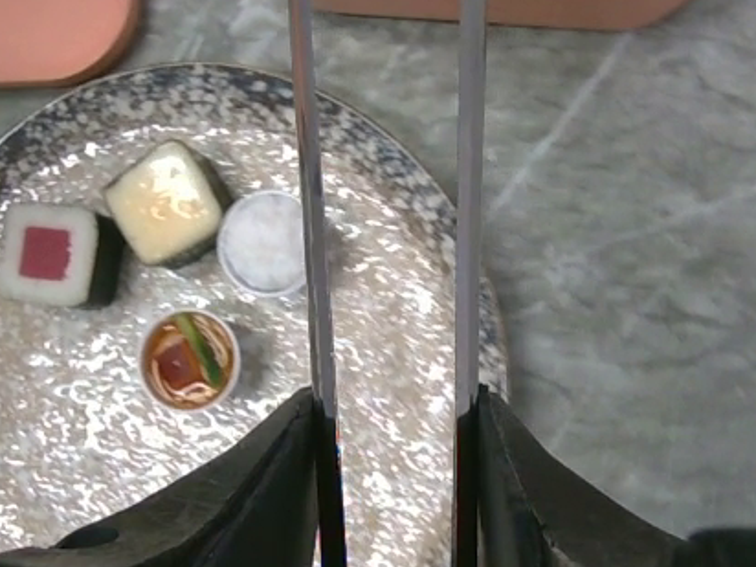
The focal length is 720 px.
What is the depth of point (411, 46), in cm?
30.9
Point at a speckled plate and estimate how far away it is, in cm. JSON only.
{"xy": [24, 432], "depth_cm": 31.6}
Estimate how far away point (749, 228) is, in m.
0.292
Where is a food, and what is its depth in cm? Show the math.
Position in the image: (61, 248)
Endpoints: (54, 306), (67, 206)
Span in pixels = sqrt((67 - 54)^2 + (306 - 206)^2) = 101 px
Actual span: about 4.1 cm
Depth = focal length * actual span / span in pixels = 720 * 4.1 / 101 = 29.2 cm
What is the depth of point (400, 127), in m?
0.309
